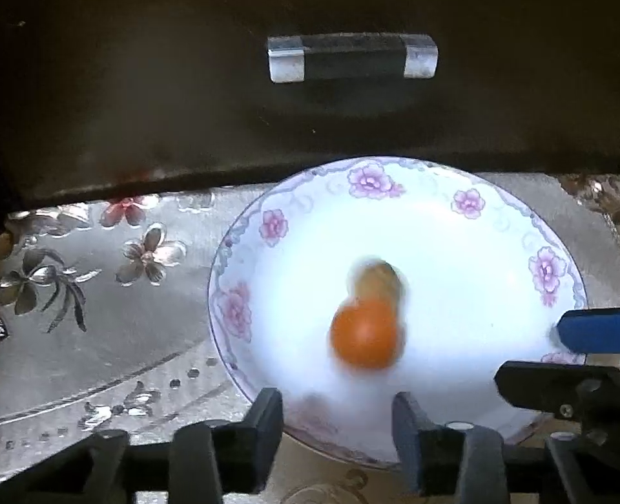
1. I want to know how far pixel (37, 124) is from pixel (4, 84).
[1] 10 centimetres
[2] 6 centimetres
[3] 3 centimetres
[3]
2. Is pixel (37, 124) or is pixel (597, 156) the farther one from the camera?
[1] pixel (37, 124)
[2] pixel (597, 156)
[2]
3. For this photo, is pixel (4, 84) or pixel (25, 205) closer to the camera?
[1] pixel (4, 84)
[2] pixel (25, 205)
[1]
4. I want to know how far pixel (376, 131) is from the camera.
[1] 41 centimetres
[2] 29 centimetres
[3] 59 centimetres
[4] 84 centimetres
[2]
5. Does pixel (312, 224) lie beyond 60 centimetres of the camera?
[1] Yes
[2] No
[2]
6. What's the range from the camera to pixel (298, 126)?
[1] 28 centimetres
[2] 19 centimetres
[1]
